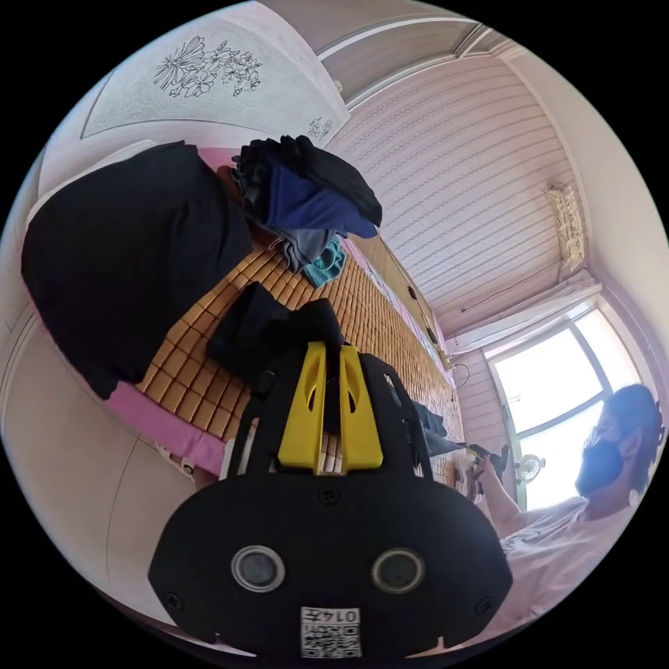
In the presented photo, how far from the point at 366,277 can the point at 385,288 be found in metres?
0.20

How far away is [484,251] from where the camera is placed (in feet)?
4.90

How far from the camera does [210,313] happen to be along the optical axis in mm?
280

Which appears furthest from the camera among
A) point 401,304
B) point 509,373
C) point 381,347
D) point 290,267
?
point 509,373

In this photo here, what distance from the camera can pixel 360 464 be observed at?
60mm

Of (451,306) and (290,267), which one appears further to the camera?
(451,306)

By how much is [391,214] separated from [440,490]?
6.429 feet

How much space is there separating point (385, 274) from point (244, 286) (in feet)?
3.23

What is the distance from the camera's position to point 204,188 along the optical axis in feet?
0.66

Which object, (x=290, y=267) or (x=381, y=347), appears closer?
(x=290, y=267)

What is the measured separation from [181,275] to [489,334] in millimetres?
2450

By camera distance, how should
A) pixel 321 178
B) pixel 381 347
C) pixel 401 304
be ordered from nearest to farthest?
pixel 321 178
pixel 381 347
pixel 401 304

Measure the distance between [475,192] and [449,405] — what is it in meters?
1.81

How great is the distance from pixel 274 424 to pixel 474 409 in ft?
7.41

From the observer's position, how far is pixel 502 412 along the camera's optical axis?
1.46 meters

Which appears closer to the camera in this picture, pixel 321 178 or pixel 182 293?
pixel 182 293

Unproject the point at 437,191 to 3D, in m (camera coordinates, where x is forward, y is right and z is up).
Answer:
(1.276, 0.888, 1.308)

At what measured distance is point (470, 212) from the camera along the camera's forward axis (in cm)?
130.8

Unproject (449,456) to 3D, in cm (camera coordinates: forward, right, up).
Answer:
(85.9, 62.0, -62.8)

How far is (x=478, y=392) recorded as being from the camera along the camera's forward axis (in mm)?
1725

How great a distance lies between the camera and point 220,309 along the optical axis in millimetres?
297

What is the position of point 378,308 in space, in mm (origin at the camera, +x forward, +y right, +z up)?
(834, 182, 143)

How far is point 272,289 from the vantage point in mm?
401
